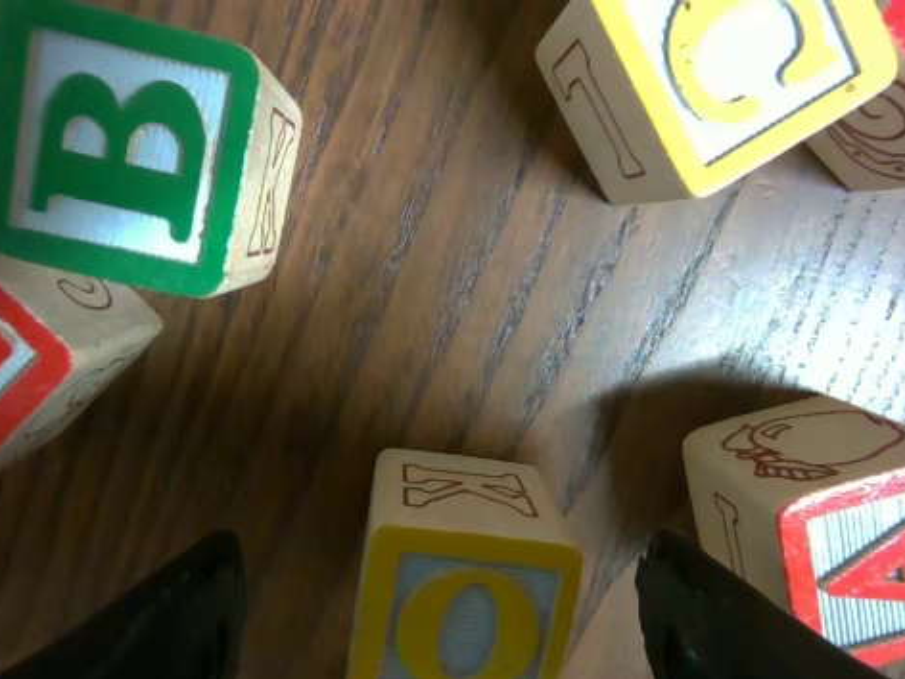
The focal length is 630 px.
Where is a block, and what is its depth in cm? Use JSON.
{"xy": [144, 125], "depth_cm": 7.1}
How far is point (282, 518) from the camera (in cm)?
11.3
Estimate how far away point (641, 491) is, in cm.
11.5
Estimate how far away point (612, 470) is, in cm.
11.4
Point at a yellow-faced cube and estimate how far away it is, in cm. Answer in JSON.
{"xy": [696, 83], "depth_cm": 7.3}
